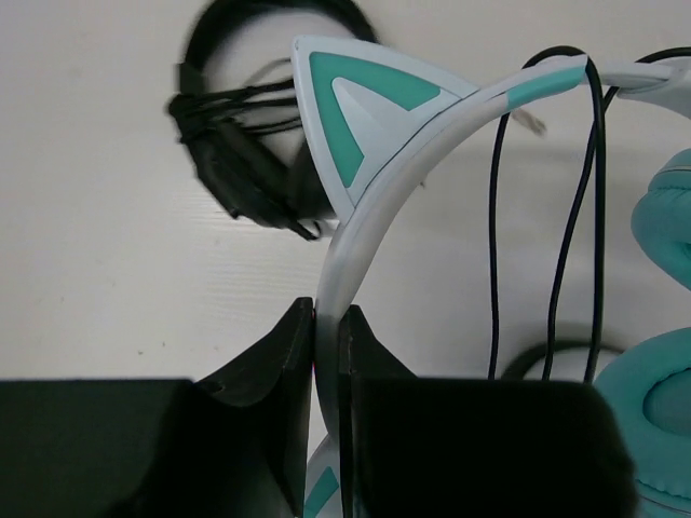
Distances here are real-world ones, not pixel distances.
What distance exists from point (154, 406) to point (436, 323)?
343mm

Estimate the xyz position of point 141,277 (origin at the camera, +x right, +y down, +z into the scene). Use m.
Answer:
(-0.186, 0.014, 0.387)

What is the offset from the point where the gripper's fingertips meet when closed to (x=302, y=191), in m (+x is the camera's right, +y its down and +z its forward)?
(-0.023, -0.065, 0.141)

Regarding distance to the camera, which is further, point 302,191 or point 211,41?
point 211,41

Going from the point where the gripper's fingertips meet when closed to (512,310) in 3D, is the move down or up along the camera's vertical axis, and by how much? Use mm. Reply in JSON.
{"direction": "down", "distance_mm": 23}

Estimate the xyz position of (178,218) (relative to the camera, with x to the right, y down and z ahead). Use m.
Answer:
(-0.148, -0.039, 0.376)

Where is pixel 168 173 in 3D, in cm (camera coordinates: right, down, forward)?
(-15.5, -7.9, 37.1)

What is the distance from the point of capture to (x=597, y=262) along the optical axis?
0.34 m

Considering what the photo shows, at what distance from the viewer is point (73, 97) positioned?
0.37 m

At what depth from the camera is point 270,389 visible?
72 millimetres

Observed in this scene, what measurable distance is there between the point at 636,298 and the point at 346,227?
324mm

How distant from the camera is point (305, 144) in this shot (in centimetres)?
28.5

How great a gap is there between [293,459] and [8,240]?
1.499 feet

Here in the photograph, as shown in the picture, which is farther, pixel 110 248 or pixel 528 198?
pixel 110 248

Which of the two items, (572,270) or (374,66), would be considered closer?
(374,66)

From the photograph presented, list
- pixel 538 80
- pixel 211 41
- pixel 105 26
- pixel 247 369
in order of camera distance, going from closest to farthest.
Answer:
pixel 247 369, pixel 538 80, pixel 211 41, pixel 105 26

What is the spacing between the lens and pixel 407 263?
0.36 meters

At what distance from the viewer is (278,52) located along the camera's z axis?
346 mm

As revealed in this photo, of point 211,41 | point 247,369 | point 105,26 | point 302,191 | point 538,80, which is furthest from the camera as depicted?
point 105,26

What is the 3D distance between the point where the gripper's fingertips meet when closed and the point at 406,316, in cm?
22.4

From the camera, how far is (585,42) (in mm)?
322

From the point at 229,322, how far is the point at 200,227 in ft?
0.29

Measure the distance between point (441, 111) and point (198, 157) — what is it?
0.806ft

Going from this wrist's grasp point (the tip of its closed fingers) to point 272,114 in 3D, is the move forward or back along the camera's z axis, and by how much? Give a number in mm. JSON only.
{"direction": "forward", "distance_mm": 164}

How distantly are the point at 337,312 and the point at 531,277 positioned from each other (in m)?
0.27

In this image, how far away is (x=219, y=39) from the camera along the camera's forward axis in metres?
0.34

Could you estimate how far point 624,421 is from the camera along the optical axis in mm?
160
